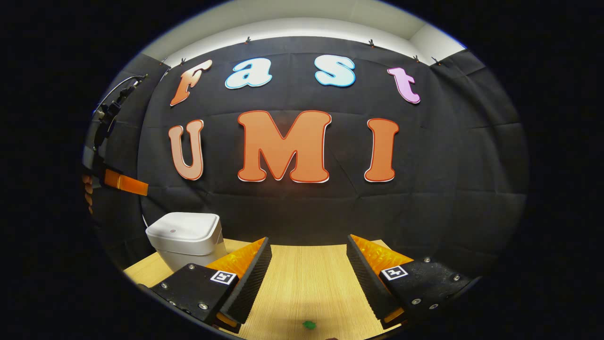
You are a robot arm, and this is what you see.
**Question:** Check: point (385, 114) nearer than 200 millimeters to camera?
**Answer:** Nope

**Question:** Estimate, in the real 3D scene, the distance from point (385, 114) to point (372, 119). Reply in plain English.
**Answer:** I get 89 millimeters.

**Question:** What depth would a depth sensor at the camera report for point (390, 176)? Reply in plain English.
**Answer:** Estimated at 593 millimeters.

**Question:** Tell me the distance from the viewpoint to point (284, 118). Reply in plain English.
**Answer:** Looks like 561 millimeters.

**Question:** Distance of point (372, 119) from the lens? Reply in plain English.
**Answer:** Point (372, 119) sits about 557 millimeters away.

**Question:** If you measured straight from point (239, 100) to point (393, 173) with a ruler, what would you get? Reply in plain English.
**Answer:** About 772 millimeters, straight-line.

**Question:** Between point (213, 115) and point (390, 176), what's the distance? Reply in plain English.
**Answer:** Roughly 847 millimeters.

